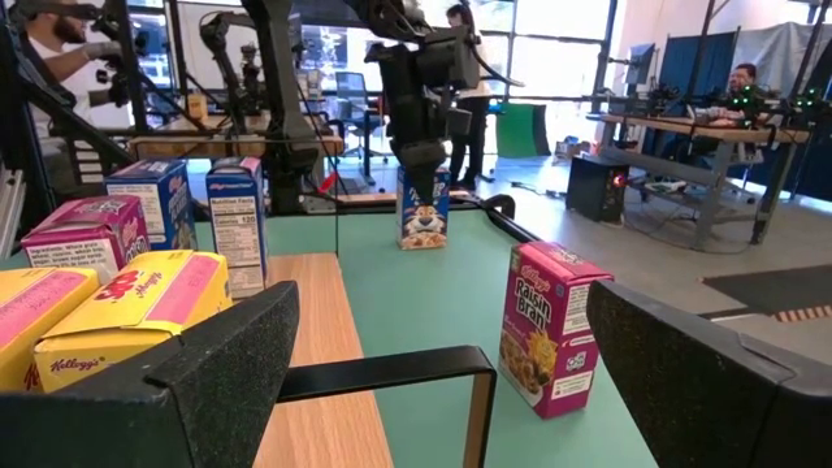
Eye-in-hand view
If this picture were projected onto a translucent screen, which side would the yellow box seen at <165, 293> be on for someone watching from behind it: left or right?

Right

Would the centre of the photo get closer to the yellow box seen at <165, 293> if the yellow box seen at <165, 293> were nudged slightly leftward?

No

